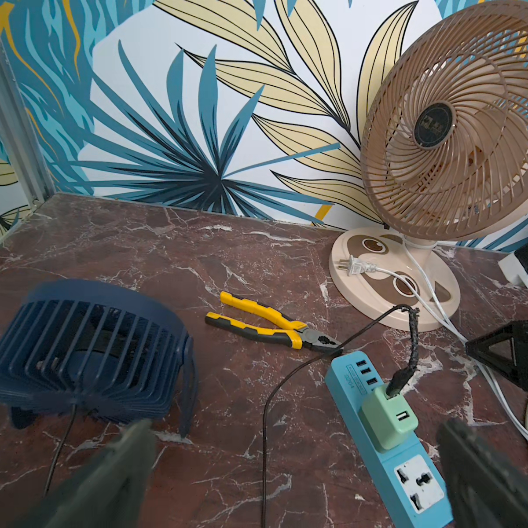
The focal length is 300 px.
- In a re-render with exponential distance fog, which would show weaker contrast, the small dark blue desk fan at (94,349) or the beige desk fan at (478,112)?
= the beige desk fan
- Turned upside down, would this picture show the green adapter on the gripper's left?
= yes
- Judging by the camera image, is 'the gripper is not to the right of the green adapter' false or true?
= true
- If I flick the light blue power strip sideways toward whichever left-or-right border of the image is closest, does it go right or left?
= right
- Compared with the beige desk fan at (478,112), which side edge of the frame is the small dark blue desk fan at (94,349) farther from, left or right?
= right
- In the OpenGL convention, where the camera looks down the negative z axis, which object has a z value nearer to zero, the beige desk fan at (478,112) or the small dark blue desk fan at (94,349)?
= the small dark blue desk fan
